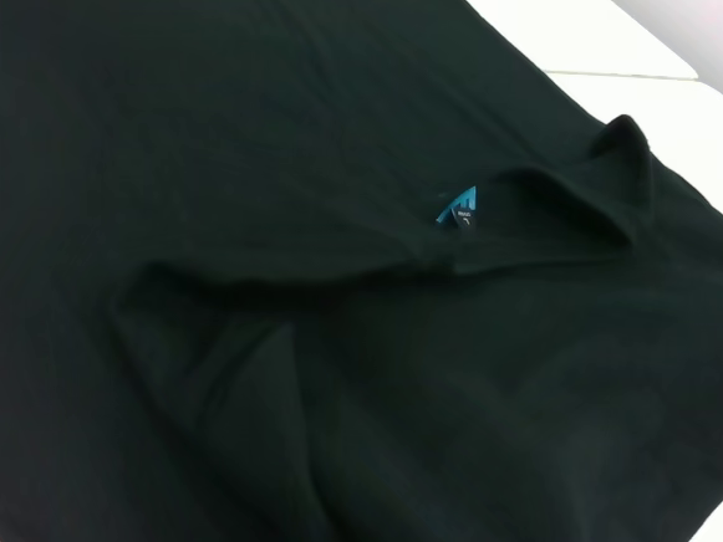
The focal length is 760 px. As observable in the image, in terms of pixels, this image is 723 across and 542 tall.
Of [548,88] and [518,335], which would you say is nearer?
[518,335]

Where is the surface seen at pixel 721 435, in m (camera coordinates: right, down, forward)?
(0.165, 0.076, 0.353)

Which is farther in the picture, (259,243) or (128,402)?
(259,243)

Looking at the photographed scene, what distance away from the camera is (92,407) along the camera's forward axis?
218 mm

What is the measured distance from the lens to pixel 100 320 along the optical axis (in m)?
0.239

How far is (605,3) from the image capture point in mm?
861

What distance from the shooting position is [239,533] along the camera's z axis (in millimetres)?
211

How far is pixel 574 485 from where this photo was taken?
27.4 centimetres

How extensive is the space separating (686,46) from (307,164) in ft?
2.222

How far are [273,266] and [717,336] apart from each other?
26.1 cm

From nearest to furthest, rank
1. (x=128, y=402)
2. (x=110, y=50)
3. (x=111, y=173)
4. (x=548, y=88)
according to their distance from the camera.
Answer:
(x=128, y=402) → (x=111, y=173) → (x=110, y=50) → (x=548, y=88)

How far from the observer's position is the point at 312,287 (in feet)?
0.937

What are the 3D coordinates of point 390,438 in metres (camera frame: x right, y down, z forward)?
(0.009, 0.056, 0.251)

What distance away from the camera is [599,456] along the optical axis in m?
0.297

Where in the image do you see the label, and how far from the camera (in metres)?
[458,206], 0.380 metres

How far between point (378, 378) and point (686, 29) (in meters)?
0.766

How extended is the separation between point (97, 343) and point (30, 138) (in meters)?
0.100

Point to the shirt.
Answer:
[273,167]

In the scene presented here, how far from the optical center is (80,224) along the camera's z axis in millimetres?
266
